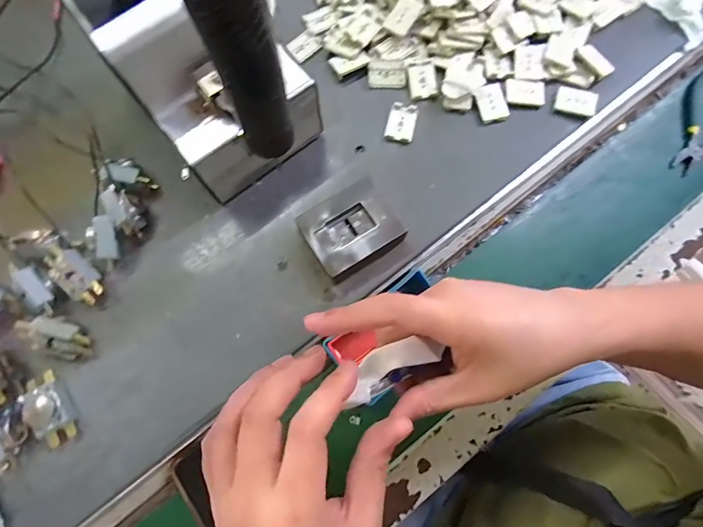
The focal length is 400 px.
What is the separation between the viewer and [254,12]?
0.18 m

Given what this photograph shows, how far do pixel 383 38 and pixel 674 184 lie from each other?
1.118 ft

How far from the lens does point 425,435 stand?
14.40 inches

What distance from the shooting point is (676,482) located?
1.012 ft

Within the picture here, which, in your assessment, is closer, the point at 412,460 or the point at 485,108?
the point at 412,460

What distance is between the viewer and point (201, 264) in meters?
0.38

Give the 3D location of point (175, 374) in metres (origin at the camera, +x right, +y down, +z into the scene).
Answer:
(-0.157, 0.098, 0.353)

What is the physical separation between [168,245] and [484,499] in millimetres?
386

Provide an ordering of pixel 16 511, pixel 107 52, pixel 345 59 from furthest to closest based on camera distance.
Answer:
1. pixel 345 59
2. pixel 16 511
3. pixel 107 52

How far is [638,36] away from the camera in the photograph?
0.44 meters

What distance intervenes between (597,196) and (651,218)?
0.06 m

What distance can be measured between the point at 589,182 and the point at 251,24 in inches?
15.11

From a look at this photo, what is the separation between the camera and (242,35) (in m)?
0.18

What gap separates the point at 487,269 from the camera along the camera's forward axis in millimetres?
415

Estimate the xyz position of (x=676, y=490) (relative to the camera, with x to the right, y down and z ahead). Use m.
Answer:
(0.243, 0.170, 0.306)

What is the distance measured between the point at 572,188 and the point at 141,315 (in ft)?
1.46

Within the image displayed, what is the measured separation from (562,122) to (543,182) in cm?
6.1

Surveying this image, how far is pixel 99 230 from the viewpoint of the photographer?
1.156 ft

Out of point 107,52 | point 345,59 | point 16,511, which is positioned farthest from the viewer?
point 345,59

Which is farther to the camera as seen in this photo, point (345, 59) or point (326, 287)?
point (345, 59)

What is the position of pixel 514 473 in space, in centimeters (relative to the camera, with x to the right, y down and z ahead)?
(14.8, 19.2, 37.1)

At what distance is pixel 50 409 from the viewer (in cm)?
32.0
